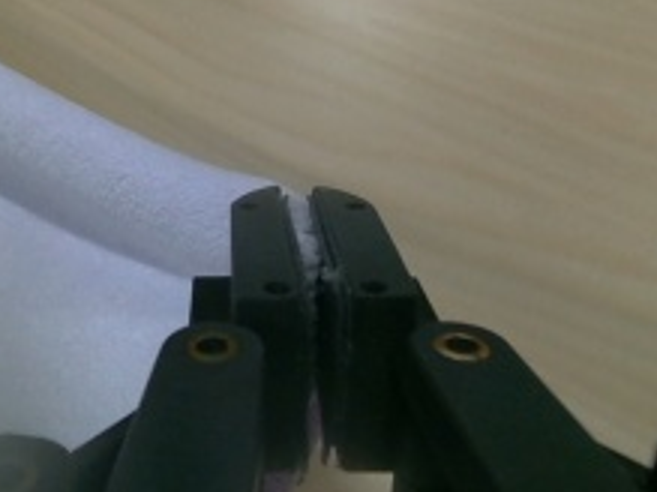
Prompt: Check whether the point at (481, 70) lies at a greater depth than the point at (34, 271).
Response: yes

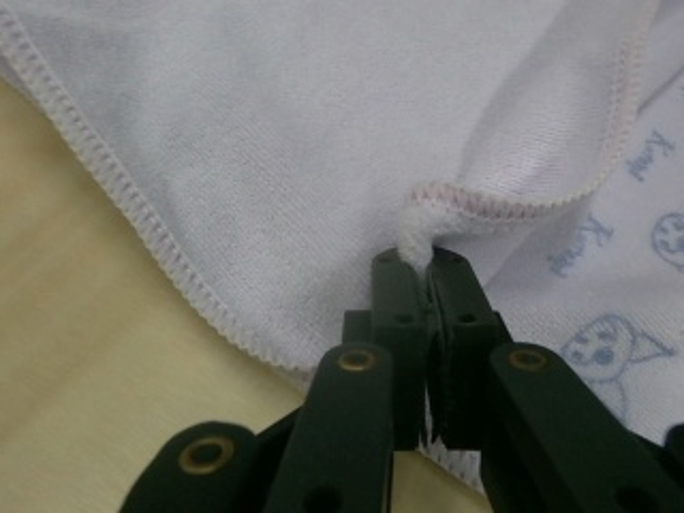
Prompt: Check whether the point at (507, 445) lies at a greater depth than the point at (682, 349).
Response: no

